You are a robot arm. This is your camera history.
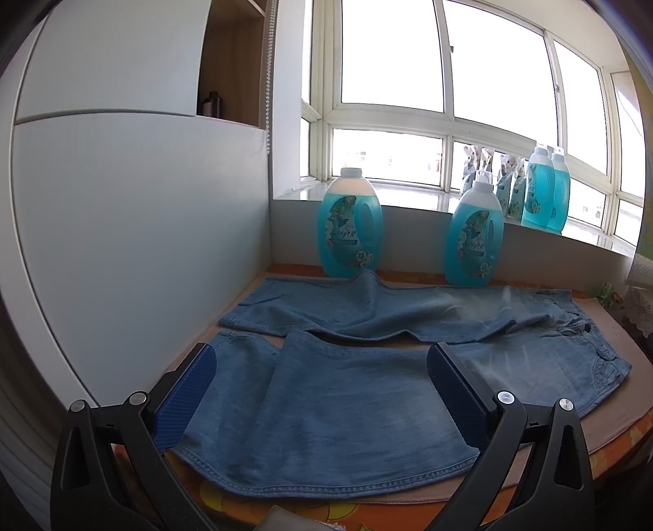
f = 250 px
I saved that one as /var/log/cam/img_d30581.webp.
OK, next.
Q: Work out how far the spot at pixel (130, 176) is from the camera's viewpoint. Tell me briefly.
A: Roughly 22.6 cm from the viewpoint.
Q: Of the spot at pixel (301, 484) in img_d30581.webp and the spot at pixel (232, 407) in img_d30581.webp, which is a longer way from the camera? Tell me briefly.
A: Probably the spot at pixel (232, 407) in img_d30581.webp.
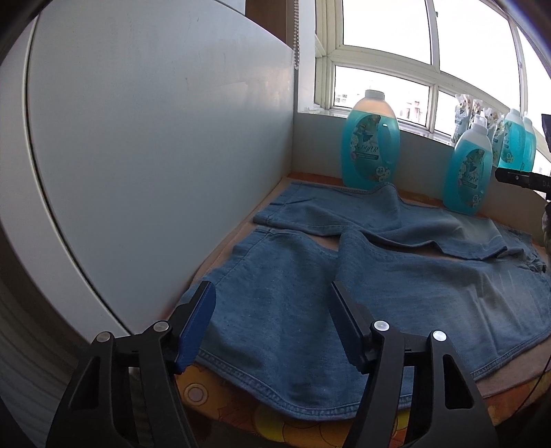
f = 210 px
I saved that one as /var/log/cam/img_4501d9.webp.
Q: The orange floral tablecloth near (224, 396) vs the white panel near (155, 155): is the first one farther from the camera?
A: Nope.
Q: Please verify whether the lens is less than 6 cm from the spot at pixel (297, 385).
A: Nope.
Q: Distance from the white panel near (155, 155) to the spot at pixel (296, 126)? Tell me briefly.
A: approx 51.2 cm
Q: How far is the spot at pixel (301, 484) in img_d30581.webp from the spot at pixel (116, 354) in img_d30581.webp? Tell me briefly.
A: Just about 26.1 cm.
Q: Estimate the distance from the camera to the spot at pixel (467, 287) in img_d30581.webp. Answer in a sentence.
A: I'd estimate 57.5 cm.
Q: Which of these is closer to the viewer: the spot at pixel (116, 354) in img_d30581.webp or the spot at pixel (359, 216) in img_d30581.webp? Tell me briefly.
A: Going with the spot at pixel (116, 354) in img_d30581.webp.
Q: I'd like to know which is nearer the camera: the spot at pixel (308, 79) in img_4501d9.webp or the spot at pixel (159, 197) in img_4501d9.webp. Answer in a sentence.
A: That's the spot at pixel (159, 197) in img_4501d9.webp.
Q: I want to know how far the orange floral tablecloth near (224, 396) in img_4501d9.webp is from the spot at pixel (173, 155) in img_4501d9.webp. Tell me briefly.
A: Straight line: 24.0 cm.
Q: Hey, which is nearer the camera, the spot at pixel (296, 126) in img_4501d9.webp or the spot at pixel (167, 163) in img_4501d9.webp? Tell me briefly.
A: Should be the spot at pixel (167, 163) in img_4501d9.webp.
